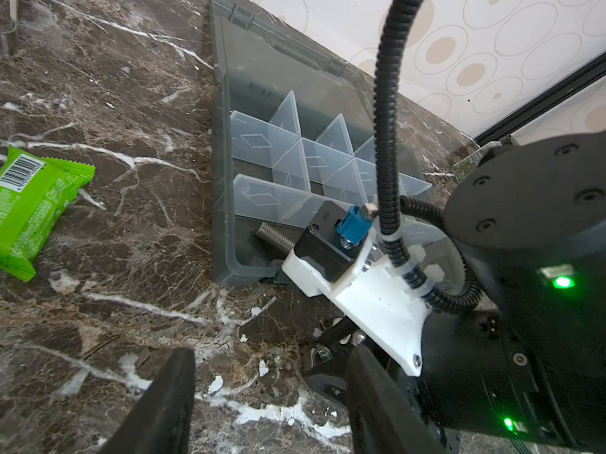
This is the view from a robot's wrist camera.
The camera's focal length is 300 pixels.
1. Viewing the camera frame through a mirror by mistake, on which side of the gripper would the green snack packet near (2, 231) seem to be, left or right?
Right
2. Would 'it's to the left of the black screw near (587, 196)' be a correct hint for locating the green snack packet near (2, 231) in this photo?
Yes
